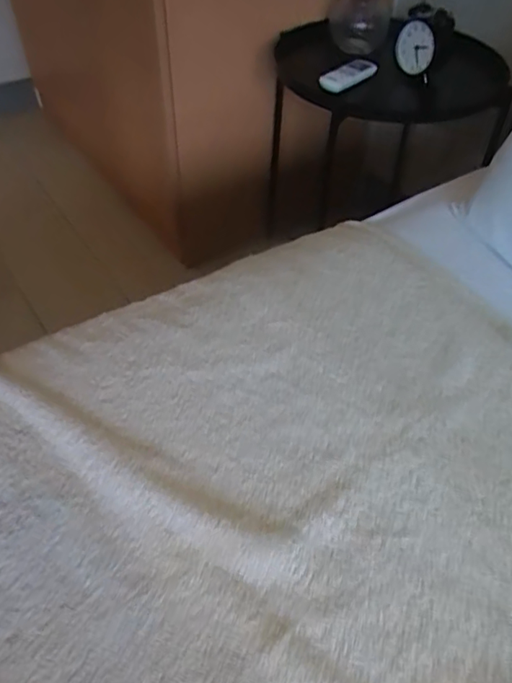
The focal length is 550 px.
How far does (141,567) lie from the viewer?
1.358ft

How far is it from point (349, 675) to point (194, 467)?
192 millimetres

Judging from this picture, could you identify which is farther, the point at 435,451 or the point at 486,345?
the point at 486,345

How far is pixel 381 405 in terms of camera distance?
505 mm

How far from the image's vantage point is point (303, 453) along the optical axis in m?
0.48

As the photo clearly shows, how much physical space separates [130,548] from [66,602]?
0.06m

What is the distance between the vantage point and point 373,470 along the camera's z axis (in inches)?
18.51

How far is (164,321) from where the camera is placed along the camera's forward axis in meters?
0.57

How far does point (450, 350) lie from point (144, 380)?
0.30m

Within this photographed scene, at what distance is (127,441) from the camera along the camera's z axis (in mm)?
475

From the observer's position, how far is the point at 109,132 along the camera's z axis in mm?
1575

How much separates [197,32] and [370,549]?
1337 millimetres

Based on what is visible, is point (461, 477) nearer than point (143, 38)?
Yes

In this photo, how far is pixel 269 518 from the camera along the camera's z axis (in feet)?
1.45

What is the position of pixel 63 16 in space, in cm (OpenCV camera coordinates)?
(-48.8, -82.6, 142.3)

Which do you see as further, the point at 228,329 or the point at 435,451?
the point at 228,329

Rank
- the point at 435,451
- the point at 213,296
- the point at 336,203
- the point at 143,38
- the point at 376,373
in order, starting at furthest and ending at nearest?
the point at 336,203 → the point at 143,38 → the point at 213,296 → the point at 376,373 → the point at 435,451

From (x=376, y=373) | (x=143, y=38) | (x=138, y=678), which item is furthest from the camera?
(x=143, y=38)

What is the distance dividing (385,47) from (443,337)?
0.70 m

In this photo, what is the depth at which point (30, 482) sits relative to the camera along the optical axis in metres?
0.45

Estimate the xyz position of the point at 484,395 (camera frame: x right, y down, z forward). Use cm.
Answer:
(21.7, 5.1, 51.9)

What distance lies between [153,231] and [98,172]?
0.31m

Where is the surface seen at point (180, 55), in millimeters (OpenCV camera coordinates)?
(-195, -740, 1441)
